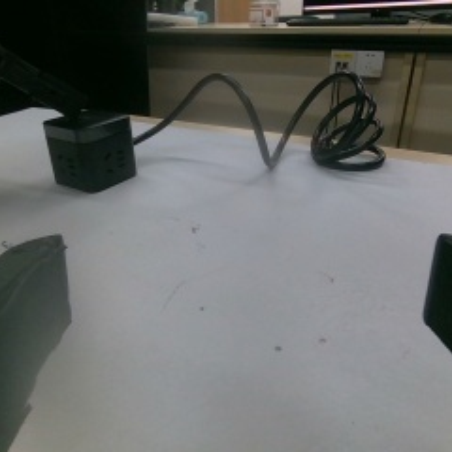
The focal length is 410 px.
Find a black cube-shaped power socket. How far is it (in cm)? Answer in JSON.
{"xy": [89, 138], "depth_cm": 33.4}
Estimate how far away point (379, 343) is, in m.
0.189
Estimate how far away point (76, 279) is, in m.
0.242
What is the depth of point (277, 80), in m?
1.498
